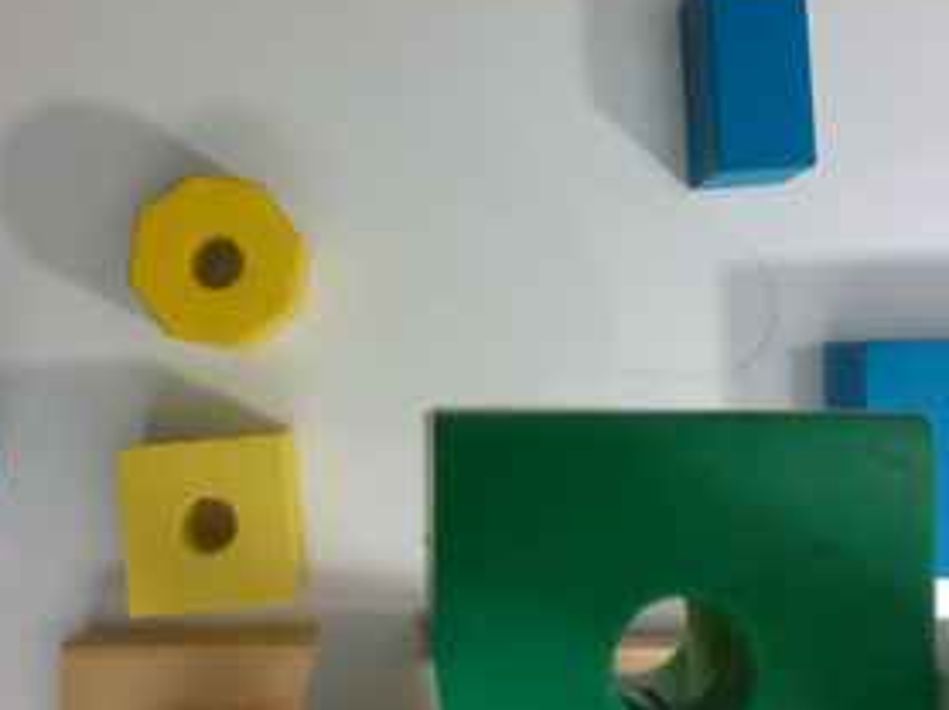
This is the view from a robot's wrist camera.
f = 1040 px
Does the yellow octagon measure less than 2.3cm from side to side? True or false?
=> false
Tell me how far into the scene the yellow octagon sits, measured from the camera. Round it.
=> around 33cm
